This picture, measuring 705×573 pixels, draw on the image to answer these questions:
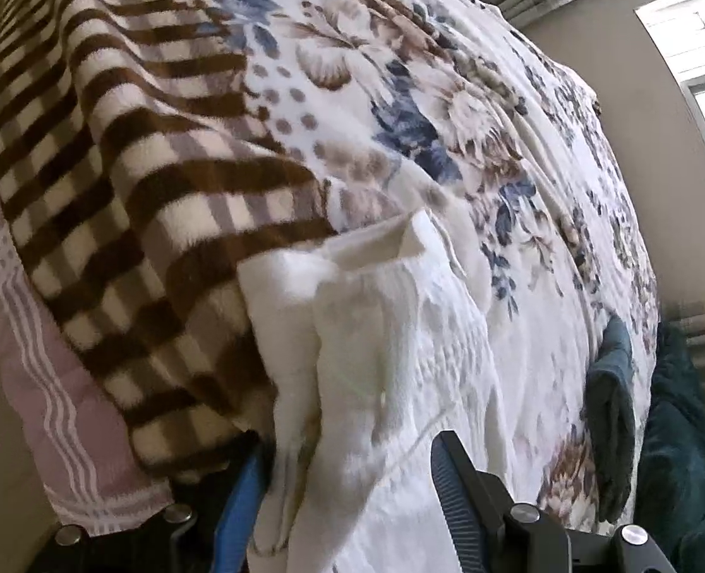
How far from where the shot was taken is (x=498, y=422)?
23.0cm

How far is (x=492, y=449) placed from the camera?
0.231 metres

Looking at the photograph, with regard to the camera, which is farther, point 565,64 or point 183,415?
point 565,64

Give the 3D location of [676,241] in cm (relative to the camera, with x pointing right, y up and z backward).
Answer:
(149.7, 27.0, -133.2)

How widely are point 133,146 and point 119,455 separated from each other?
12.1cm

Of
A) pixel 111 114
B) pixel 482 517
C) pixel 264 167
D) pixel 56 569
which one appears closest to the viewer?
pixel 56 569

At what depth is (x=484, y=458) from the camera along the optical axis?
0.745 ft

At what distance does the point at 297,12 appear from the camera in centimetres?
23.6

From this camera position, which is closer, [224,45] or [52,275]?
[52,275]

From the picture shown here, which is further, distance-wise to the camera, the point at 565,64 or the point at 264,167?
the point at 565,64

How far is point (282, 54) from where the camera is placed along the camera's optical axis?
0.210 meters

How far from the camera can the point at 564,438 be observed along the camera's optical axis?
0.368 meters

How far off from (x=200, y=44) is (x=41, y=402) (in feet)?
0.636

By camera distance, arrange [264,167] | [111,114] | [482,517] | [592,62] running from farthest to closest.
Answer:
[592,62] → [264,167] → [111,114] → [482,517]

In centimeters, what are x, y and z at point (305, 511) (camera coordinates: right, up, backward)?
(-1.7, -8.0, -12.1)

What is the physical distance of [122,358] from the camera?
0.434 ft

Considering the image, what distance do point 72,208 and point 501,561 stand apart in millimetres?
186

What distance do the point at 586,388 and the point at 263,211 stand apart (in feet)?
1.606

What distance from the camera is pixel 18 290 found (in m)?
0.119

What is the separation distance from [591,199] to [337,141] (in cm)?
74.7

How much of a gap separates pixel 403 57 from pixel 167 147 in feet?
0.931

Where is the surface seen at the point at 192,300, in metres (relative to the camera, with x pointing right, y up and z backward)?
(-0.055, -0.004, -0.126)

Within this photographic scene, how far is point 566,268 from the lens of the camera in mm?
465
